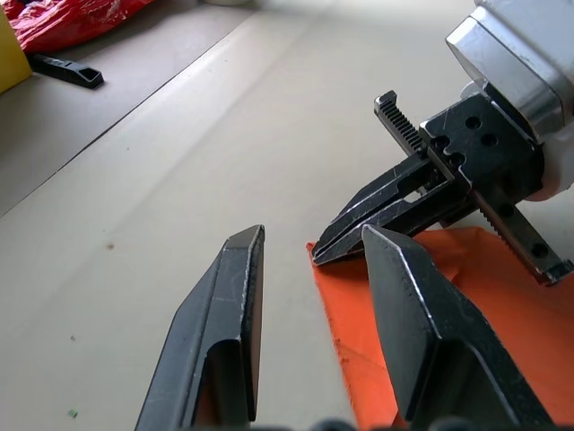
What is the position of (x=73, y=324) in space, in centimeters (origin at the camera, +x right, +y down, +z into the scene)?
(-9.3, 4.8, 15.2)

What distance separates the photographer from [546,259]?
12.3cm

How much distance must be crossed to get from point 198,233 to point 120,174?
0.210ft

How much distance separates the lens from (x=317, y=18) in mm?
370

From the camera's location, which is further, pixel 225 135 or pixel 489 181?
pixel 225 135

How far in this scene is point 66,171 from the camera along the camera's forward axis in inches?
7.96

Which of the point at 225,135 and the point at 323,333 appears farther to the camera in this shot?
the point at 225,135

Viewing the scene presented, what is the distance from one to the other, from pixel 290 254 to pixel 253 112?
0.122 m

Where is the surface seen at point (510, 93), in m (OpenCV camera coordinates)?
(0.069, -0.037, 0.108)

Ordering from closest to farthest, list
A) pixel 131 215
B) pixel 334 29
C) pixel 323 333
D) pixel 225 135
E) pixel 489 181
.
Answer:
1. pixel 489 181
2. pixel 323 333
3. pixel 131 215
4. pixel 225 135
5. pixel 334 29

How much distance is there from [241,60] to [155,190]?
0.519 feet

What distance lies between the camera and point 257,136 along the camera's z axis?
24.0 centimetres

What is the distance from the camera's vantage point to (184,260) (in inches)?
6.96

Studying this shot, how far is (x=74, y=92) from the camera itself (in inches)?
9.92

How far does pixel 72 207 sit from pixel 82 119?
0.077 meters

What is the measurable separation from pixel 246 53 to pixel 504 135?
0.238 metres

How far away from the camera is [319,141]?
0.243m

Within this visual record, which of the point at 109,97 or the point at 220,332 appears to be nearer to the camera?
the point at 220,332

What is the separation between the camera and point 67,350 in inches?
5.74

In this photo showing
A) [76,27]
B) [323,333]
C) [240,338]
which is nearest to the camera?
[240,338]

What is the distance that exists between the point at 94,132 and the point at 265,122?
112mm

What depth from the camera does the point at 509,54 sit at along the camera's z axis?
0.330ft

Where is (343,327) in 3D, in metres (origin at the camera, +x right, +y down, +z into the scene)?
(0.025, 0.051, 0.159)
